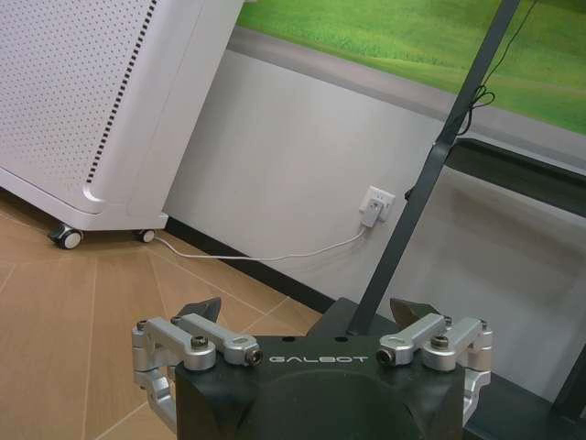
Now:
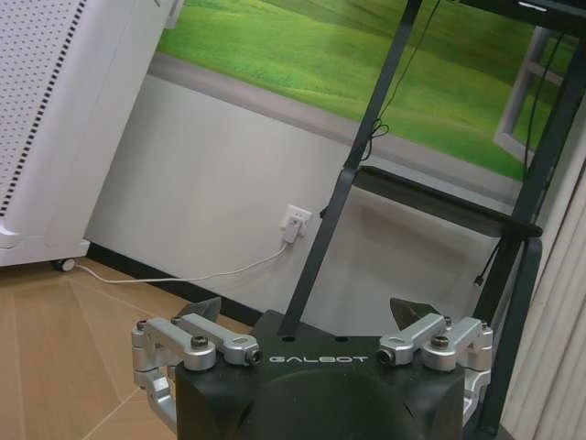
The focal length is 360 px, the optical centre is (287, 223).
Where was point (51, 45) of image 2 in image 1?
[136, 14]
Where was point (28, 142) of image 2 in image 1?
[113, 111]
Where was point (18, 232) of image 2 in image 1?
[103, 199]
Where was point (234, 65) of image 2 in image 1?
[317, 35]
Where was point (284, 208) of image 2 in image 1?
[364, 189]
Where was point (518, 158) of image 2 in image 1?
out of view
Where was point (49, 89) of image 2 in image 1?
[133, 58]
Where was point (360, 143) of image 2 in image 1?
[456, 116]
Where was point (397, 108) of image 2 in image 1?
[506, 75]
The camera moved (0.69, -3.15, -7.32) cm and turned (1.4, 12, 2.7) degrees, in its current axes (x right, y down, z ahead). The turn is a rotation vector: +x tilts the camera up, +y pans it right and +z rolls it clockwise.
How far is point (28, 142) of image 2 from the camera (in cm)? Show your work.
Match in image 1: (113, 111)
Lens distortion: small
With the camera's turn undone = (113, 111) rotated by (-1.4, -12, -2.7) degrees = (4, 117)
Parallax in y = 117 - 142 = -25 px
Pixels from centre = 117 - 223 = -106 px
Depth = (focal length × move down - pixels from centre × move ahead) / parallax = (360 × (-3.15) - (-106) × (-7.32)) / (-25) = (-1134 - 775.92) / (-25) = -1909.92 / (-25) = 76.4 cm
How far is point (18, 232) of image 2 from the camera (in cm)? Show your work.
Match in image 1: (103, 199)
Lens distortion: small
With the camera's turn undone = (103, 199) rotated by (-1.4, -12, -2.7) degrees = (-6, 217)
Parallax in x = -6 - 18 = -24 px
Pixels from centre = -6 - 287 = -293 px
Depth = (focal length × move right - pixels from centre × move ahead) / parallax = (360 × 0.69 - (-293) × (-7.32)) / (-24) = (248.4 - 2144.76) / (-24) = -1896.36 / (-24) = 79.0 cm
